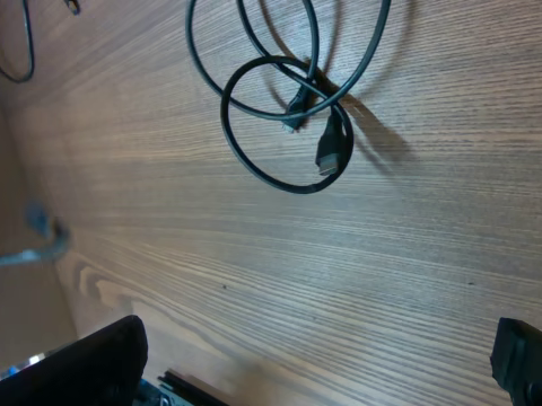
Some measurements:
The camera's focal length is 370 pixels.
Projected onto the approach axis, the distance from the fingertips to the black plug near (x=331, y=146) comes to 19.4 cm.
